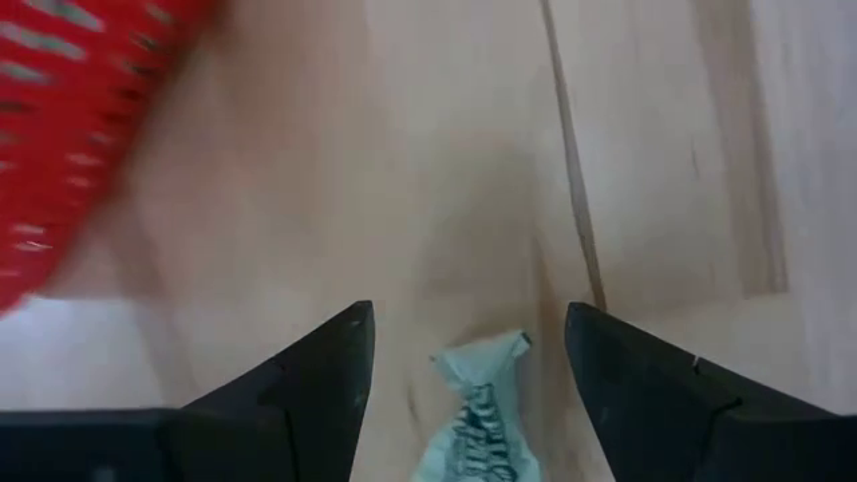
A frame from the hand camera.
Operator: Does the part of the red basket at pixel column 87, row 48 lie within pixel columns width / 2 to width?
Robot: no
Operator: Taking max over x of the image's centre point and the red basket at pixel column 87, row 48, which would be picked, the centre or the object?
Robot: the centre
